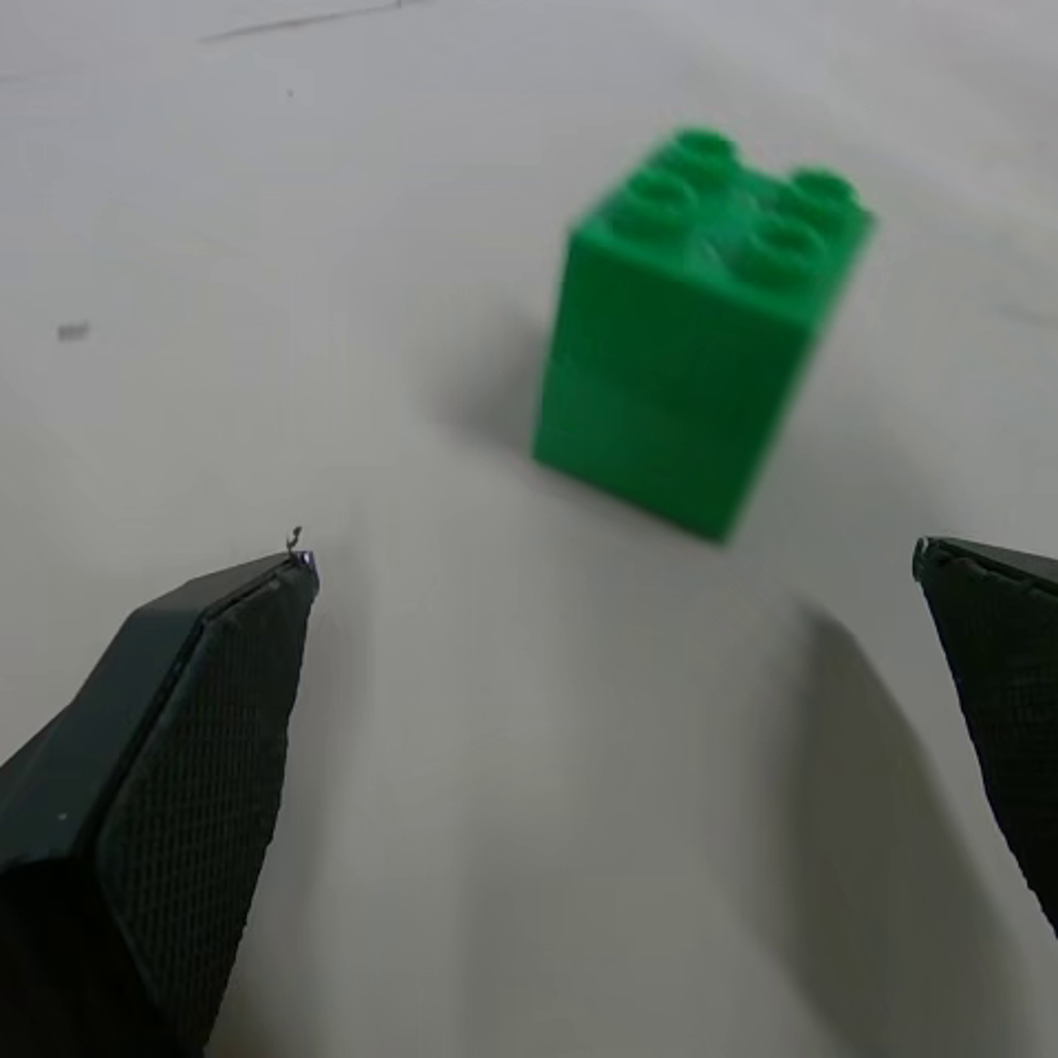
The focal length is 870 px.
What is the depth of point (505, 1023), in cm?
8.6
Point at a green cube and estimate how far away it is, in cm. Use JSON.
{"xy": [710, 265], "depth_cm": 10.7}
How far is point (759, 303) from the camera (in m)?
0.10
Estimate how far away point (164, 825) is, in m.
0.06
